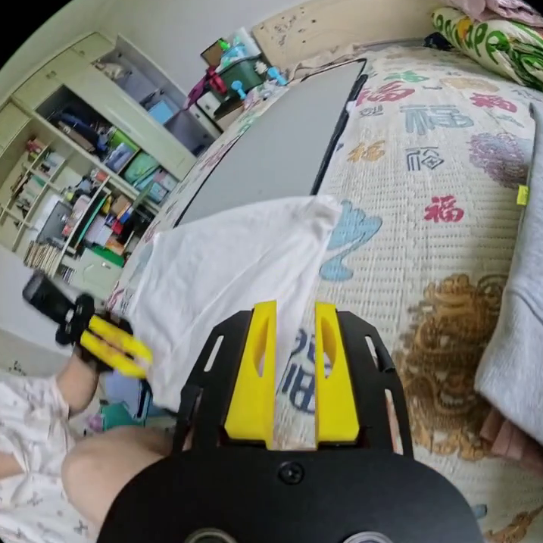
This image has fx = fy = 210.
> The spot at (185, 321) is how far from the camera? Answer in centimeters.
It's about 36.2 cm away.
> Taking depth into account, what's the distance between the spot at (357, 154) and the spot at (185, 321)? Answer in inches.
They're about 18.6 in apart.
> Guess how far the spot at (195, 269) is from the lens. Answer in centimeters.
Its depth is about 44.0 cm.
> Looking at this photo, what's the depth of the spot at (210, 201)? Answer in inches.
About 25.4 in from the camera.
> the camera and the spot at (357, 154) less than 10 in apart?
Nope
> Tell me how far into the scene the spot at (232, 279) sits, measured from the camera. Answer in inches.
Maybe 14.1 in.
